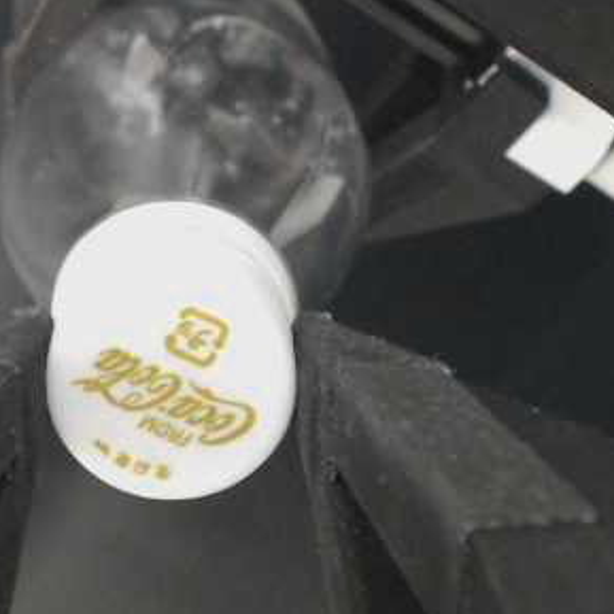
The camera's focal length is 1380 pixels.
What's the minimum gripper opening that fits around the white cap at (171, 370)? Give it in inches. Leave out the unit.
1.1
